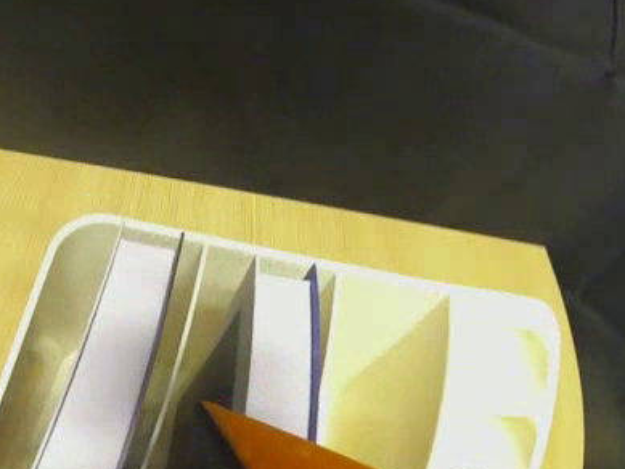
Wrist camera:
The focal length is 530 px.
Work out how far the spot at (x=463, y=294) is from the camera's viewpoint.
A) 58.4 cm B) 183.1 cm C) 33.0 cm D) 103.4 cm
C) 33.0 cm
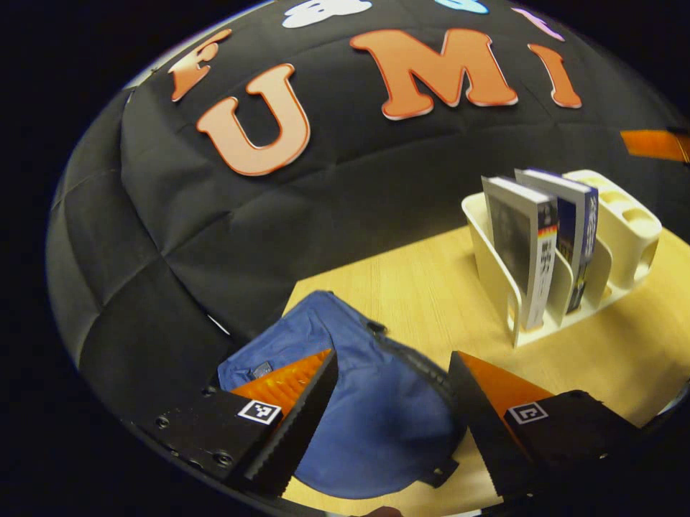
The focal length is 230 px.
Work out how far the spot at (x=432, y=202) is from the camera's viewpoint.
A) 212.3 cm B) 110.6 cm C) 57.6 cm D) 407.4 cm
C) 57.6 cm
